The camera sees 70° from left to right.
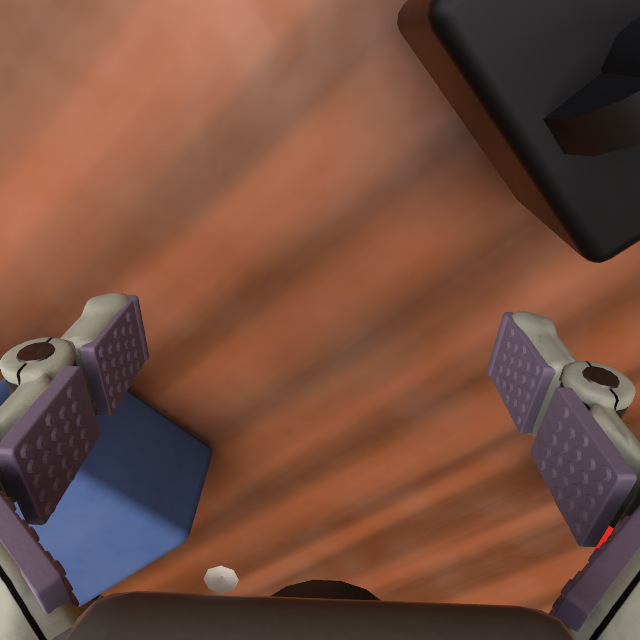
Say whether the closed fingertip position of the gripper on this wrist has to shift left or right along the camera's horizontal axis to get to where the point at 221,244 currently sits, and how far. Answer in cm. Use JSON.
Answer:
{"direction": "left", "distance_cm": 3.9}

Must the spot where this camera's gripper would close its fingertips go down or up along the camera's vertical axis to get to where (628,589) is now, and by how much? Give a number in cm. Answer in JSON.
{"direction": "down", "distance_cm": 3.5}

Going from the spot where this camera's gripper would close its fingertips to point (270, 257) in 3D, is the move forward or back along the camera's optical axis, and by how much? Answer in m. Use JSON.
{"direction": "forward", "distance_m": 0.046}

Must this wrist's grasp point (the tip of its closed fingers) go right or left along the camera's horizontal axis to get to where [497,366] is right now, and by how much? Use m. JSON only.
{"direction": "right", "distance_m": 0.053}

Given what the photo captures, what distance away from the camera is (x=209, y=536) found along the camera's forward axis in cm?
28.7

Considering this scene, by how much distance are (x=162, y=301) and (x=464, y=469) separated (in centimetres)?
18.0

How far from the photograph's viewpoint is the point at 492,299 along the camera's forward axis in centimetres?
19.4

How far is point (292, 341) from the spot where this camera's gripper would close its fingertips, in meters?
0.069

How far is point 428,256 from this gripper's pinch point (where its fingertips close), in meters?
0.069

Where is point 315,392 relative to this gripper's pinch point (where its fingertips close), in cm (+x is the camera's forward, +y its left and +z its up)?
(8.3, 0.2, -3.1)

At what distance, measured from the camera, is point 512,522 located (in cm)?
27.4

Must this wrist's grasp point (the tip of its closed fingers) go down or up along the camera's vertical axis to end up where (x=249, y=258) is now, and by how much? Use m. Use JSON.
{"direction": "up", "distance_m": 0.029}

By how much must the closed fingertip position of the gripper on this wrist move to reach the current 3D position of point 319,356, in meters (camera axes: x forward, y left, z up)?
(0.072, 0.000, -0.013)

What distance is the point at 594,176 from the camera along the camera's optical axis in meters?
0.108

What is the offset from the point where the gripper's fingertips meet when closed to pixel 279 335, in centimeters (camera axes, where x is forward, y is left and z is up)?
(6.6, 1.8, -0.3)

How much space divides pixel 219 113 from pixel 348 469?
0.187m

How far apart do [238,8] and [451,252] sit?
4.43 inches

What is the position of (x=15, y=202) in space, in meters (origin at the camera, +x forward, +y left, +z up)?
(0.176, 0.117, 0.045)

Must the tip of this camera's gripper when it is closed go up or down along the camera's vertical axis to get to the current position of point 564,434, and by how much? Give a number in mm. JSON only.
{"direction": "down", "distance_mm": 21}

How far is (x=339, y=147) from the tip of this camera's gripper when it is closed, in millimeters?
70
